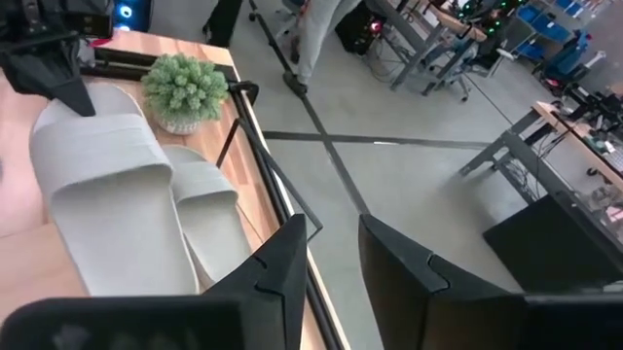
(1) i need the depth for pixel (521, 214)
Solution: 2.26 m
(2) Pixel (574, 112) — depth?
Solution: 2.47 m
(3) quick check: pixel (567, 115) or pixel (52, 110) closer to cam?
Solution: pixel (52, 110)
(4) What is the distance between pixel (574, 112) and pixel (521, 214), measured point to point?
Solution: 0.98 m
